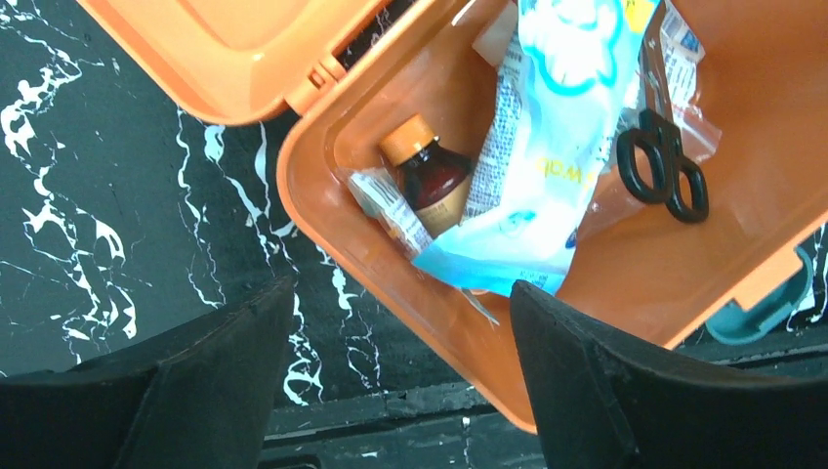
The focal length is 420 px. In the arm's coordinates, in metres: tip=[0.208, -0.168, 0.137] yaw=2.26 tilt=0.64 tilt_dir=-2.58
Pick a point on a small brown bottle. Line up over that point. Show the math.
Small brown bottle: pixel (435, 168)
Spot straight below the gripper: (395, 271)
Gap right in the image: about 0.026 m
Gap up in the image: about 0.036 m
Image right, in the arm's axes = (cos(yaw), sin(yaw)) = (cos(2.26), sin(2.26)) = (-0.636, 0.772)
Image up, in the arm's axes = (-sin(yaw), cos(yaw)) = (-0.772, -0.636)
Move = gap right * image right + gap up * image up = 0.026 * (-0.636, 0.772) + 0.036 * (-0.772, -0.636) = (-0.044, -0.003) m
Target = tip + move = (0.208, -0.168) + (-0.044, -0.003) = (0.164, -0.171) m
Length of the move = sqrt((-0.044)^2 + (-0.003)^2) = 0.044 m
Lined up already (within 0.02 m)? 0.044 >= 0.02, so no
